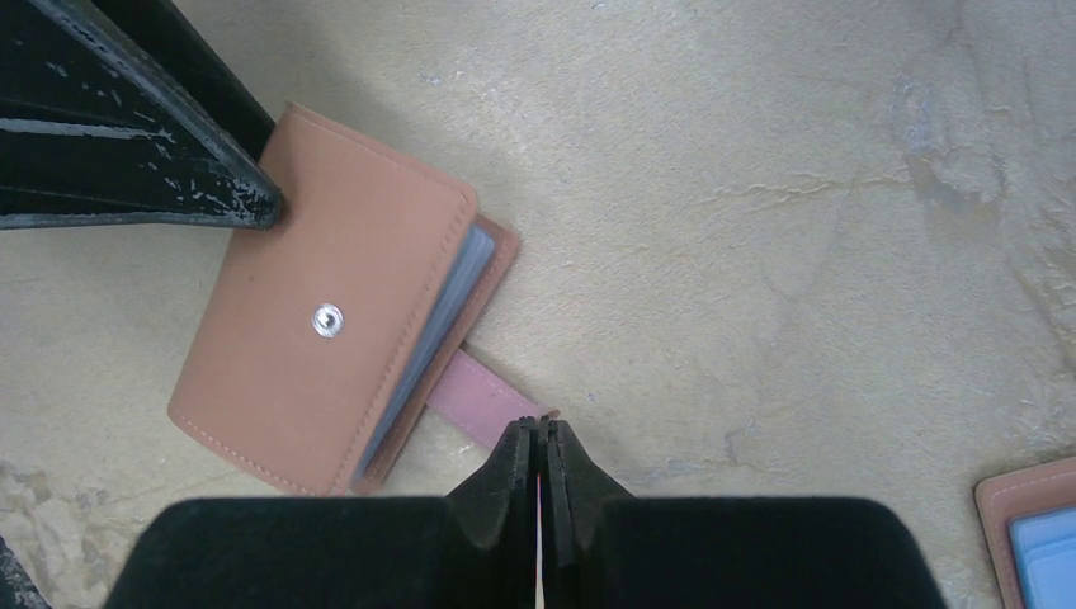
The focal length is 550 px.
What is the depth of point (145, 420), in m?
0.20
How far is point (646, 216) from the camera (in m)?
0.18
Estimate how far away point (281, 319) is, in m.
0.16
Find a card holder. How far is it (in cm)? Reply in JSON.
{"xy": [282, 393], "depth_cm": 16.3}
